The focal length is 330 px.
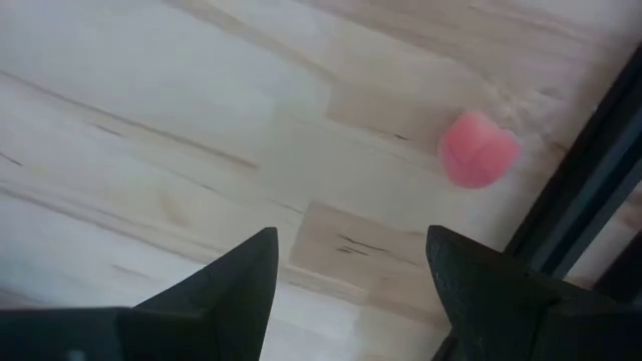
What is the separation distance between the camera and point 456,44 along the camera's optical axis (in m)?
0.143

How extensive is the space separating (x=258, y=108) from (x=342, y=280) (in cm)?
10.9

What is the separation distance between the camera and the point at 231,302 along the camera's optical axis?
67mm

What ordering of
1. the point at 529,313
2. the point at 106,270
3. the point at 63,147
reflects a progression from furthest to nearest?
1. the point at 106,270
2. the point at 63,147
3. the point at 529,313

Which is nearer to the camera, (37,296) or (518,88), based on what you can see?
(518,88)

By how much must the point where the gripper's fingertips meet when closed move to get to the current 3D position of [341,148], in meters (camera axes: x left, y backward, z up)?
(0.001, -0.056, 0.035)

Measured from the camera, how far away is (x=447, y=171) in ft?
0.526

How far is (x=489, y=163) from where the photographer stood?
14.6 centimetres

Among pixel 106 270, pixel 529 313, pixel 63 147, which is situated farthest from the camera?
pixel 106 270

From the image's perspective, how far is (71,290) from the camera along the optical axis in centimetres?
21.7

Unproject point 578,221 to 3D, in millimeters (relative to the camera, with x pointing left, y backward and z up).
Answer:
(-121, -152, -19)

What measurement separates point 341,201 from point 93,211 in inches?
5.84

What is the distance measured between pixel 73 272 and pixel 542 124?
286 mm

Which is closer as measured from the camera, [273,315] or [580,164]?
[580,164]

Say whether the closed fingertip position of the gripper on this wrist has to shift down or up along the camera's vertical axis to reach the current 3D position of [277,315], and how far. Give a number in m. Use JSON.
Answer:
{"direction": "down", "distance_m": 0.067}

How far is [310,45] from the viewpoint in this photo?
0.149 metres

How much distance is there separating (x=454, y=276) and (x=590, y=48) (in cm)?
12.6

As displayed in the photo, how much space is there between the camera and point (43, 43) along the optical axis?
0.161m

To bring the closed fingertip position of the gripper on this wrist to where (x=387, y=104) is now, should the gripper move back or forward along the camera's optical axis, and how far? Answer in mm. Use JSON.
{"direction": "forward", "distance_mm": 46}

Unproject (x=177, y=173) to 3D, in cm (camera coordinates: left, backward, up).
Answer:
(8.0, -17.9, 0.4)

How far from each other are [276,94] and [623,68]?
0.506 feet

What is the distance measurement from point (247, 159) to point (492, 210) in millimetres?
131

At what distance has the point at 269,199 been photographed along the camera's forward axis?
0.179m

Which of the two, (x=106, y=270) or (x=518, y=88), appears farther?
(x=106, y=270)

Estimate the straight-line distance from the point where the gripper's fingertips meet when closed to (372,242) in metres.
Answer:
0.077

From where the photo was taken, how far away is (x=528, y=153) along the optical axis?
0.157 meters

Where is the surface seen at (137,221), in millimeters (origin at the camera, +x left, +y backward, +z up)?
(110, -193, -23)
